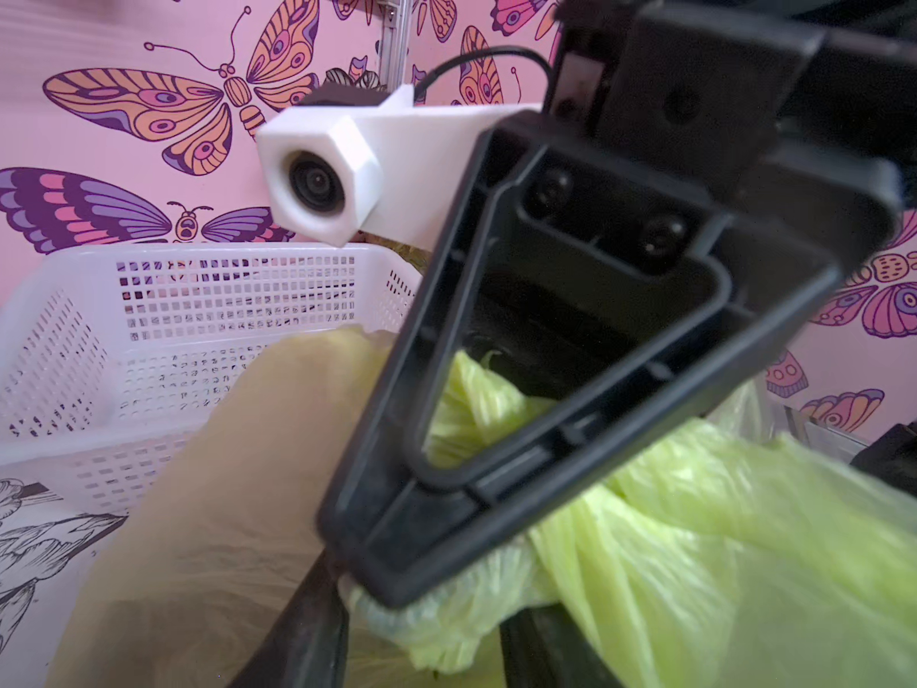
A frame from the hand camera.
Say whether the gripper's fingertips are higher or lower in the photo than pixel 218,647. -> In the photo, the gripper's fingertips appear higher than pixel 218,647.
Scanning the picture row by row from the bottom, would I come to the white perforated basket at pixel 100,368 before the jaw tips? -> No.
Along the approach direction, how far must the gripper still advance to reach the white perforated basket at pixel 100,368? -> 0.256 metres more.
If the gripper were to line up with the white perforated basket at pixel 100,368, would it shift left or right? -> That's left.
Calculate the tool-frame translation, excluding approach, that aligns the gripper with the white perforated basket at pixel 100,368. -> You'd move 0.314 metres to the left and 0.105 metres down.
